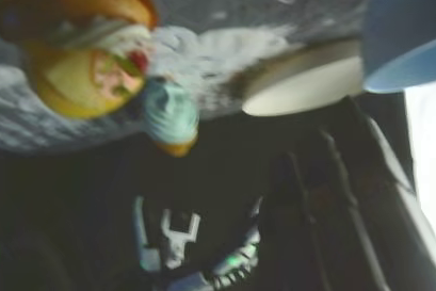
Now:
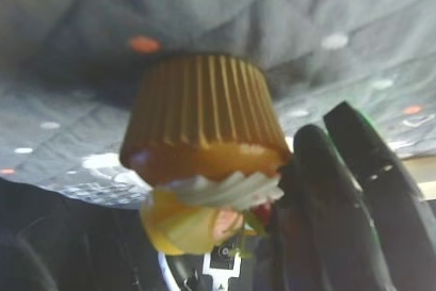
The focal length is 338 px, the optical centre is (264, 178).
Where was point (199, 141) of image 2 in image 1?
out of view
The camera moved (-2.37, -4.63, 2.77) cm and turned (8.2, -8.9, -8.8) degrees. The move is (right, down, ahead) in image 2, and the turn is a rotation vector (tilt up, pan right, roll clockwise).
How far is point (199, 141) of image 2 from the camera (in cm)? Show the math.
In image 1: out of view, so can't triangulate
Depth by eye: about 9.4 cm
